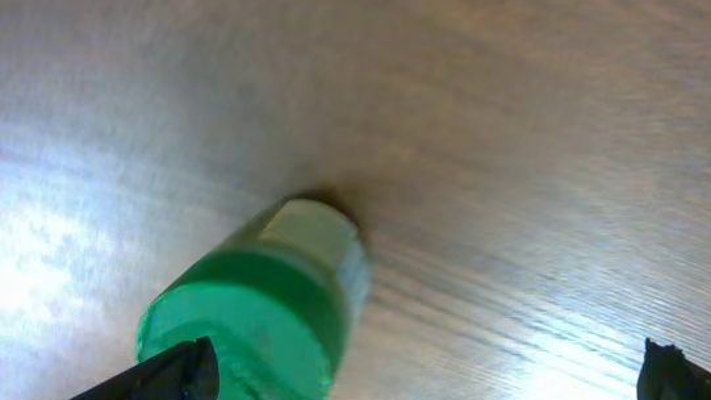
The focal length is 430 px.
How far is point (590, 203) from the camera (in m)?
0.197
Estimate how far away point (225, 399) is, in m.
0.138
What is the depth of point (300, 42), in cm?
18.0
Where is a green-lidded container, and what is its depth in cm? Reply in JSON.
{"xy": [270, 295], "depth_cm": 13.2}
